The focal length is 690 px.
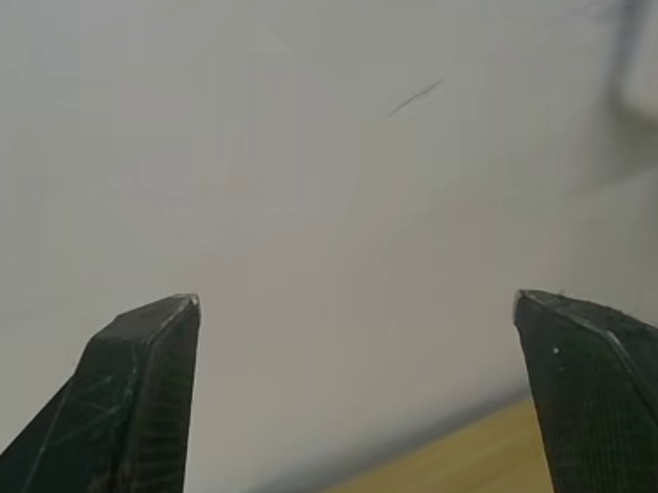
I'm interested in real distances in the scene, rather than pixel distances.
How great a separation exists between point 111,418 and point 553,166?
277 millimetres

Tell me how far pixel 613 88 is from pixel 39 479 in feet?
0.965

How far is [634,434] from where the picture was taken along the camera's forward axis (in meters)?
0.069

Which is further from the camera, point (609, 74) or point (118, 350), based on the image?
point (609, 74)

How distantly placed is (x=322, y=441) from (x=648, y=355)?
0.293 metres

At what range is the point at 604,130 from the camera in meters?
0.312

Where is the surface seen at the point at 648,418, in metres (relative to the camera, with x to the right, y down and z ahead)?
(0.030, 0.016, 0.067)

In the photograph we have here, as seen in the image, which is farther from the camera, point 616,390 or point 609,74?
point 609,74

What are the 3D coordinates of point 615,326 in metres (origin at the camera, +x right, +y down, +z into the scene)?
(0.033, 0.009, 0.080)

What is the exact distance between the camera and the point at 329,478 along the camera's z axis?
0.369 m

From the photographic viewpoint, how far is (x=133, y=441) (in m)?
0.066

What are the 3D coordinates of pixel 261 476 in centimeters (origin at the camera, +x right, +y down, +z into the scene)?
(-3.4, 11.5, 34.4)

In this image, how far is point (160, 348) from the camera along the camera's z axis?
0.076 meters

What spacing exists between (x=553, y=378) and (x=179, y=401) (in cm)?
4.7

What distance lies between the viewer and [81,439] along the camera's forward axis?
0.211 ft

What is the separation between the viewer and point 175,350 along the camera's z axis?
82mm

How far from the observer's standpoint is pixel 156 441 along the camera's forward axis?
0.072m

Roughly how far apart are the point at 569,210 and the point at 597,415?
0.270 meters

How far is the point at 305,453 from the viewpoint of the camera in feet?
1.147

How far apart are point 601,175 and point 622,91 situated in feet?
0.150
